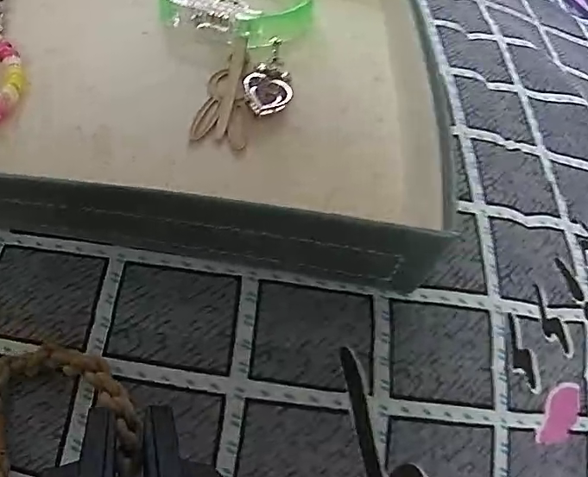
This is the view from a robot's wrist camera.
**Question:** How far away does pixel (218, 325) sit from the point where this was shot?
[A] 156 mm [B] 101 mm [C] 66 mm [D] 239 mm
**Answer:** A

**Question:** How far away does pixel (1, 211) sit from the point where this was shot?
[A] 77 mm [B] 150 mm
**Answer:** B

**Question:** How far away does pixel (193, 157) sit from the point where this was shot?
[A] 186 mm [B] 363 mm
**Answer:** A

**Question:** How far away does pixel (139, 342) sit from the point where this was shot?
[A] 149 mm [B] 38 mm [C] 75 mm [D] 294 mm
**Answer:** A

**Question:** How far away does pixel (52, 87) sit from the point where this was shot?
[A] 341 mm [B] 197 mm [C] 590 mm [D] 114 mm
**Answer:** B

**Question:** How far away does pixel (220, 116) sit from the point where this was shot?
[A] 91 mm [B] 195 mm
**Answer:** B

**Question:** Where along the depth axis is pixel (85, 202), counting from the camera?
[A] 87 mm [B] 142 mm
**Answer:** B

